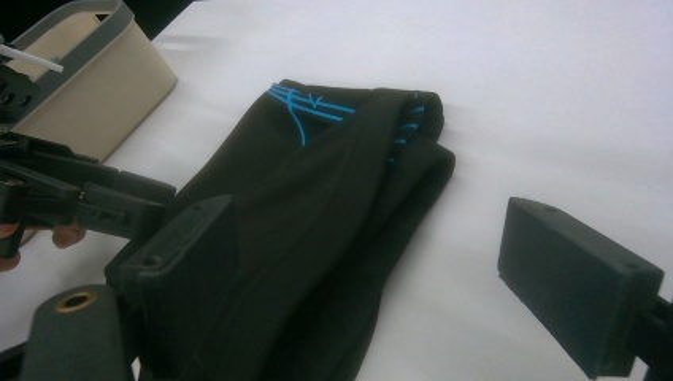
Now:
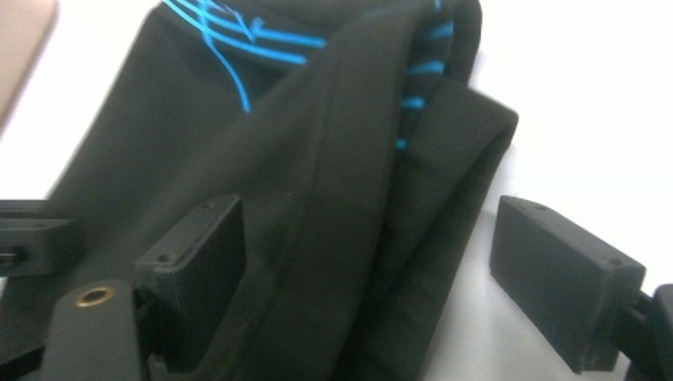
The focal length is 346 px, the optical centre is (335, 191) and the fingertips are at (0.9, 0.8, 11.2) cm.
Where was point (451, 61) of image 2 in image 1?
[423, 124]
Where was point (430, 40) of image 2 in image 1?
[410, 112]
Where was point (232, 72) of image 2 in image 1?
[299, 125]
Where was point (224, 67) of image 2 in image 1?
[295, 122]
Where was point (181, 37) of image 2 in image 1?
[274, 107]
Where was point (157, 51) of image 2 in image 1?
[259, 115]
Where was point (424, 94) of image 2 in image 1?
[406, 137]
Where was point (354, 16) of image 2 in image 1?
[374, 98]
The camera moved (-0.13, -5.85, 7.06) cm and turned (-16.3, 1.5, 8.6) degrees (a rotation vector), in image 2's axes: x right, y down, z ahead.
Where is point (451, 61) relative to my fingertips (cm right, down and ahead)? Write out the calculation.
Same point in image 1: (423, 124)
Lens distortion: small
With the camera's turn undone = (423, 124) rotated by (16.3, -1.5, -8.6) degrees = (402, 0)
Disparity in y = 0 - 61 = -61 px
Pixels from centre = 0 - 191 = -191 px
Depth = (focal length * move down - pixels from centre * move ahead) / disparity = (346 * (-5.85) - (-191) * 7.06) / (-61) = (-2024.1 - (-1348.46)) / (-61) = -675.64 / (-61) = 11.1 cm
Right of the camera = (x - centre x) * depth / focal length = (451 - 335) * 11.1 / 346 = 3.7 cm
Down from the camera = (y - centre y) * depth / focal length = (61 - 191) * 11.1 / 346 = -4.2 cm
From the fingertips = (right, down, depth) - fingertips = (3.7, -4.2, 11.1) - (0.9, 0.8, 11.2) = (2.8, -5.0, -0.1) cm
Between the fingers? no
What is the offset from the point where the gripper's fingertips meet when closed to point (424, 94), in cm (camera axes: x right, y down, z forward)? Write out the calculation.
Same point in image 1: (406, 137)
Lens distortion: small
With the camera's turn undone = (406, 137) rotated by (16.3, -1.5, -8.6) degrees = (385, 19)
Disparity in y = 19 - 94 = -75 px
Pixels from centre = 19 - 191 = -172 px
Depth = (focal length * move down - pixels from centre * move ahead) / disparity = (346 * (-5.85) - (-172) * 7.06) / (-75) = (-2024.1 - (-1214.32)) / (-75) = -809.78 / (-75) = 10.8 cm
Right of the camera = (x - centre x) * depth / focal length = (424 - 335) * 10.8 / 346 = 2.8 cm
Down from the camera = (y - centre y) * depth / focal length = (94 - 191) * 10.8 / 346 = -3.0 cm
From the fingertips = (right, down, depth) - fingertips = (2.8, -3.0, 10.8) - (0.9, 0.8, 11.2) = (1.9, -3.8, -0.4) cm
Between the fingers? no
